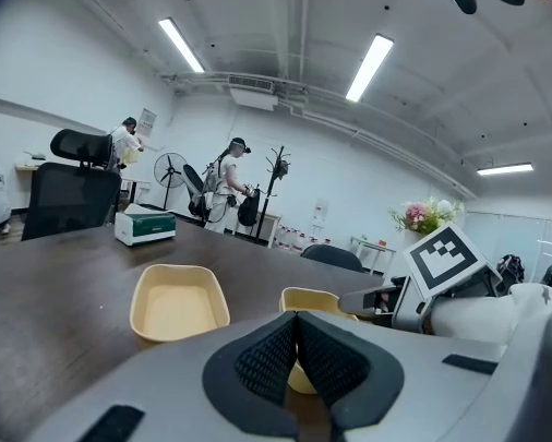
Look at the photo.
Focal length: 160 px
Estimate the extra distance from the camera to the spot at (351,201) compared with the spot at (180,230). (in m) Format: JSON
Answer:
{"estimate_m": 2.65}
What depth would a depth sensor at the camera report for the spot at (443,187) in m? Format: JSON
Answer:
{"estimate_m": 3.00}
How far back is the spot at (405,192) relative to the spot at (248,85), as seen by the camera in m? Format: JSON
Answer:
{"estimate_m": 0.58}
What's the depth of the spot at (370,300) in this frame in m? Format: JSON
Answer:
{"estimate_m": 0.17}
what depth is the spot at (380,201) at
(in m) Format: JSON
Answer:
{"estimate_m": 3.18}
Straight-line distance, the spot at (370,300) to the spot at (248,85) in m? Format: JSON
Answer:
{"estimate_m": 3.54}
